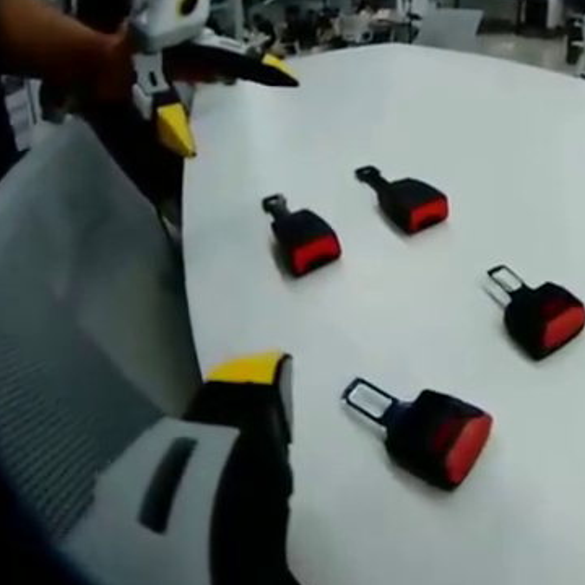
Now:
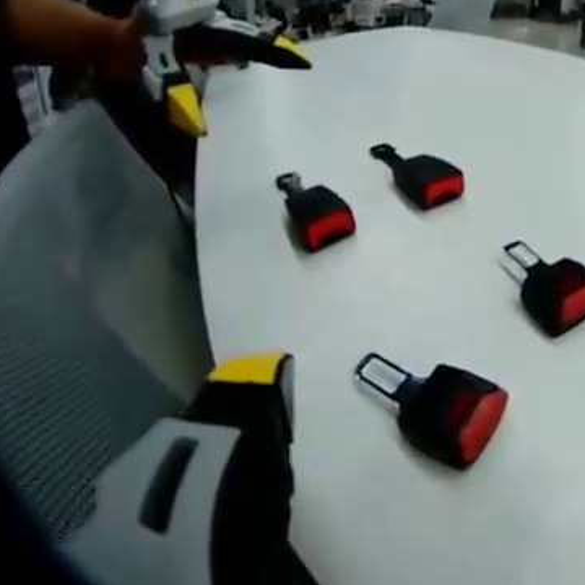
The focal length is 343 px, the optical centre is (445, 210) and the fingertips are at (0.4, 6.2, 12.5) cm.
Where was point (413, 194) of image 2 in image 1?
[398, 218]
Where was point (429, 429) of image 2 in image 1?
[416, 452]
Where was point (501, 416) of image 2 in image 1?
[486, 440]
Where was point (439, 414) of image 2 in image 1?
[425, 437]
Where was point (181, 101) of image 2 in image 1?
[170, 120]
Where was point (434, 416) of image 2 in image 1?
[420, 440]
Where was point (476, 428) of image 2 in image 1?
[462, 451]
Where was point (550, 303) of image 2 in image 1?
[533, 327]
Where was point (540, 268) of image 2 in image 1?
[523, 293]
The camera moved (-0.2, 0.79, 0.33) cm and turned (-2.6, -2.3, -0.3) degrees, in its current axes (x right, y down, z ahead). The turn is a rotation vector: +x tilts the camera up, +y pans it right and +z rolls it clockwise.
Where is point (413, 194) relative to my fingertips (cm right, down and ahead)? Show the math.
Match in image 1: (398, 218)
Lens distortion: small
Without the rotation = (398, 218) rotated by (2.6, 2.3, 0.3) degrees = (412, 202)
Parallax in y = 202 − 194 = 8 px, too small to triangulate
Depth by eye ≈ 33.8 cm
Right of the camera = (x − centre x) × depth ÷ focal length = (413 − 445) × 33.8 ÷ 343 = -3.2 cm
Down from the camera = (y − centre y) × depth ÷ focal length = (194 − 210) × 33.8 ÷ 343 = -1.6 cm
Offset = (right, down, depth) − fingertips = (-3.2, -1.6, 33.8) − (0.4, 6.2, 12.5) = (-3.6, -7.8, 21.3) cm
Between the fingers? no
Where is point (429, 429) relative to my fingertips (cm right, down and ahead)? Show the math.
Match in image 1: (416, 452)
Lens distortion: too large to triangulate
Depth by eye ≈ 14.8 cm
Right of the camera ≈ -0.8 cm
Down from the camera ≈ 11.1 cm
Offset = (right, down, depth) − fingertips = (-0.8, 11.1, 14.8) − (0.4, 6.2, 12.5) = (-1.2, 4.9, 2.3) cm
Between the fingers? no
